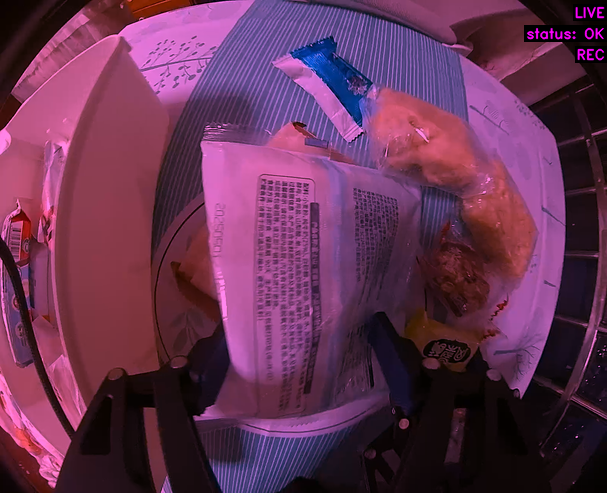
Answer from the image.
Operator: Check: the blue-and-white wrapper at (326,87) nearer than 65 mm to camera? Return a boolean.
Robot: false
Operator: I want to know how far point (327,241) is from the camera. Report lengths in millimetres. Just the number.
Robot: 86
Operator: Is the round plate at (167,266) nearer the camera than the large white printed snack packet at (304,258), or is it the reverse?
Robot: large white printed snack packet
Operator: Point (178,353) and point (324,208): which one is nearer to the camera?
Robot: point (324,208)
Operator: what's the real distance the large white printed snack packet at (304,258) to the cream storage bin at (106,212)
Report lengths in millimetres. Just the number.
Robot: 103
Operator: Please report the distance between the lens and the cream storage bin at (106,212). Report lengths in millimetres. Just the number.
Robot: 86
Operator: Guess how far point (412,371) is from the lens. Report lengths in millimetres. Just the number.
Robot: 70
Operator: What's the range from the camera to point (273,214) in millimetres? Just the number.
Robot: 78
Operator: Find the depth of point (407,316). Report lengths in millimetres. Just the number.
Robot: 153
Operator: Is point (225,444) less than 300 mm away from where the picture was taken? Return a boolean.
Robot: true
